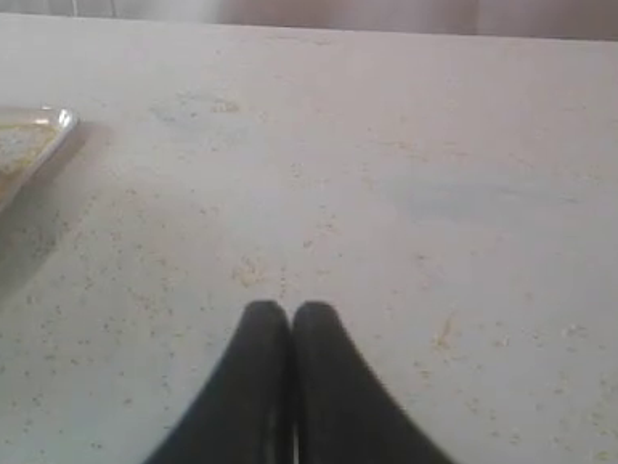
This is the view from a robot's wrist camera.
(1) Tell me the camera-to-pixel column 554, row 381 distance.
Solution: 35.9 cm
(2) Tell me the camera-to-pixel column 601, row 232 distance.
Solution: 44.6 cm
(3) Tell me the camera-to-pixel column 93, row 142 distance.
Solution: 56.0 cm
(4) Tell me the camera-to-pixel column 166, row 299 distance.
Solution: 41.4 cm
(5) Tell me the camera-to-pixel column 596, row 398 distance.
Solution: 35.0 cm
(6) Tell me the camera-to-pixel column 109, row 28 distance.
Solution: 76.5 cm
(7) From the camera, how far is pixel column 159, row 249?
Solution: 44.9 cm
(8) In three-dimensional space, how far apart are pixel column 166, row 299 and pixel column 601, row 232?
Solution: 23.9 cm
